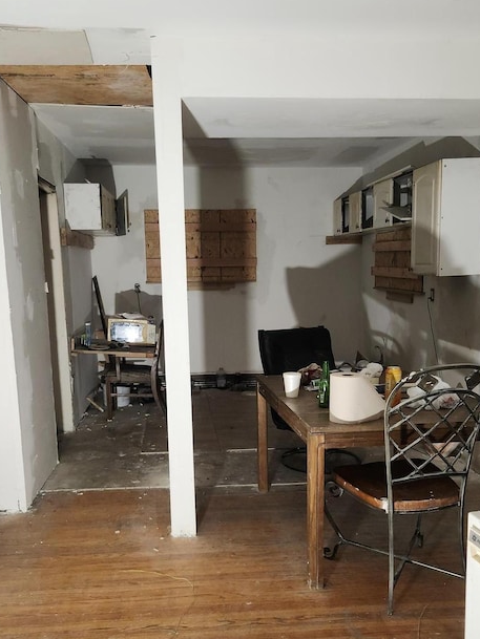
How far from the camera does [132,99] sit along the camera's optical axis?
3.46 meters

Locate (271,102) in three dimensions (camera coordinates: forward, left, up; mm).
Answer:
(2716, -152, 1059)

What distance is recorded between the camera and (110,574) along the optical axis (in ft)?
7.83

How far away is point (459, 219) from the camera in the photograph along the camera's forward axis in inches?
139

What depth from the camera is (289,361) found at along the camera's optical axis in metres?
3.73

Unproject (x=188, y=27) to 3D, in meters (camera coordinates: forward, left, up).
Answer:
(2.52, 0.24, 1.32)

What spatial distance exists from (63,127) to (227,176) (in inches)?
89.7

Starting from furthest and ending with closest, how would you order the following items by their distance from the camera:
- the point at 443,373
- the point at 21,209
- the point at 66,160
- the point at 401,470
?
the point at 66,160 → the point at 443,373 → the point at 21,209 → the point at 401,470

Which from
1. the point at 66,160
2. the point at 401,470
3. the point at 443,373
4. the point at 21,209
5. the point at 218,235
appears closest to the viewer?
the point at 401,470

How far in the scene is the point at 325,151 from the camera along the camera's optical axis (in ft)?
17.6

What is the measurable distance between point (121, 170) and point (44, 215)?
182cm

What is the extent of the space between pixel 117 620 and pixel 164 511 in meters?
0.96

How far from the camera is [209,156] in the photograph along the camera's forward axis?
220 inches

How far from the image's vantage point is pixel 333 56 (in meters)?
2.69

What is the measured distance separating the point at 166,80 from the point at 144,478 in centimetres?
237

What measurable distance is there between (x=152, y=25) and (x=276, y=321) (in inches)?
163

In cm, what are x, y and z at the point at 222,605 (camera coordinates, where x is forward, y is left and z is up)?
(215, 7, -119)

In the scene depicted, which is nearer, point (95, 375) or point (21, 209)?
point (21, 209)

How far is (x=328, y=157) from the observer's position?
569cm

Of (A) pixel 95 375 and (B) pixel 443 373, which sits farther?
(A) pixel 95 375

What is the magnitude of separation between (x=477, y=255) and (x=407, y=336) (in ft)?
4.83

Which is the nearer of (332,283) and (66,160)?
(66,160)

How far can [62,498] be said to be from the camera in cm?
320
